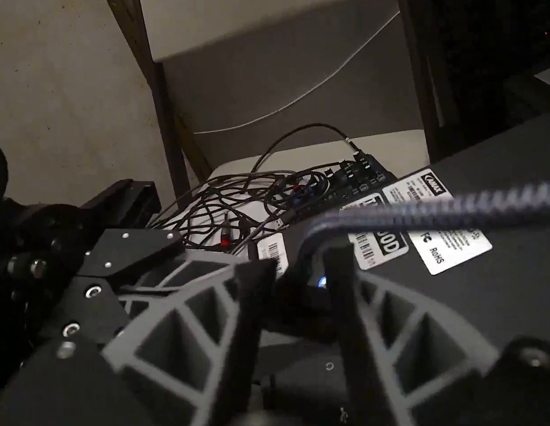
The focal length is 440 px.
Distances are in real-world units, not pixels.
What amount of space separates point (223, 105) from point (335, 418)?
0.991 meters

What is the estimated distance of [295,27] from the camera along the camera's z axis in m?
0.997

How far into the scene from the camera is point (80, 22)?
0.768 m

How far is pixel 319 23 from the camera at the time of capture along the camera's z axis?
0.998m

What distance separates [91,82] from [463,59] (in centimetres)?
81.4

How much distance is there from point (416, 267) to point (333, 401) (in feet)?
0.228

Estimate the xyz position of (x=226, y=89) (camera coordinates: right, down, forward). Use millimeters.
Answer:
(-124, -306, 1058)

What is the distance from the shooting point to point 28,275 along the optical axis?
0.465 ft

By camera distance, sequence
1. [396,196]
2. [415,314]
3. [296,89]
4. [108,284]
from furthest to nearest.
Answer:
[296,89] > [396,196] > [108,284] > [415,314]

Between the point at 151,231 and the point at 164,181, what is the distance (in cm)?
76.6

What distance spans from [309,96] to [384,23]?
0.264 metres

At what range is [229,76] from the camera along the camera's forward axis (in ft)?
3.418

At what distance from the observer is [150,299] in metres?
0.147

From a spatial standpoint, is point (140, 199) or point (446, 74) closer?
point (140, 199)

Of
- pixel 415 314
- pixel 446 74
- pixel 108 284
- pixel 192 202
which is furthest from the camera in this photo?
pixel 446 74

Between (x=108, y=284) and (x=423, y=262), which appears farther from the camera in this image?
(x=423, y=262)

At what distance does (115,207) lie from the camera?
0.190 m

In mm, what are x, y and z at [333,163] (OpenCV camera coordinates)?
(90, -74, 664)

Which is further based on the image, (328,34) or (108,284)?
(328,34)

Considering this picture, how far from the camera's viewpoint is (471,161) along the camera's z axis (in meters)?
0.231

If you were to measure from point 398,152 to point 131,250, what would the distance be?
1.794 ft

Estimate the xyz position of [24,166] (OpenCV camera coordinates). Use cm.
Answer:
(-53.0, -9.1, 88.9)

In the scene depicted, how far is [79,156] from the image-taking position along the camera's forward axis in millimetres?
881
